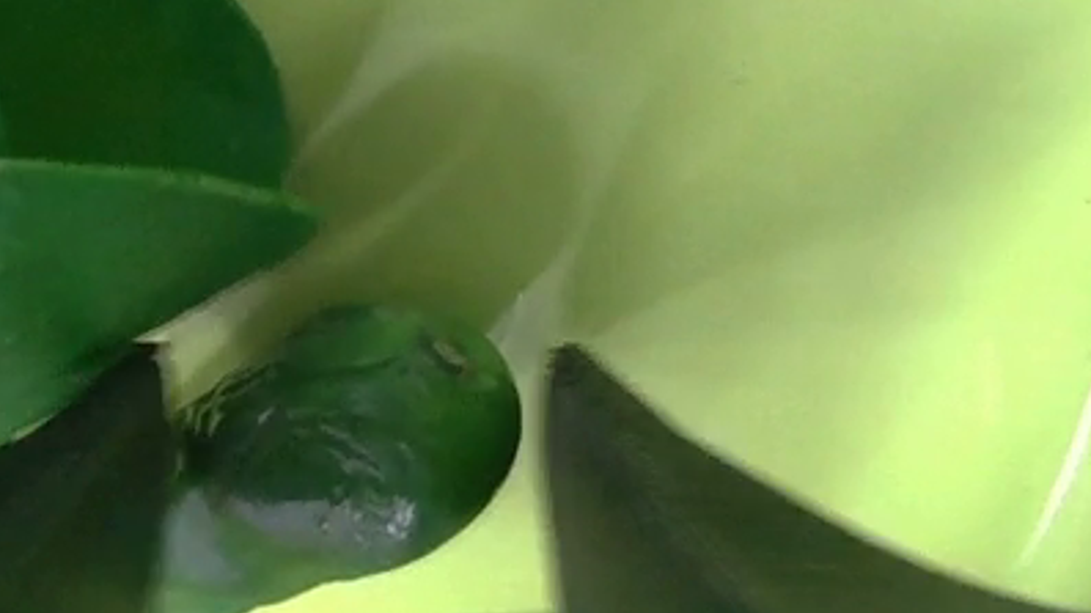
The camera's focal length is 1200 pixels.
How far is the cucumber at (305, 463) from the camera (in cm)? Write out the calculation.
Physical size ≈ 2.7 cm
Edge pixels: (264, 359), (352, 578)
Size in pixels = √((352 − 264)² + (578 − 359)²) = 236 px
Depth = focal length × physical size / size in pixels = 1200 × 2.7 / 236 = 13.7 cm
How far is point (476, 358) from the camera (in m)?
0.133
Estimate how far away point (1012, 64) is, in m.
0.121
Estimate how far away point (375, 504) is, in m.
0.129
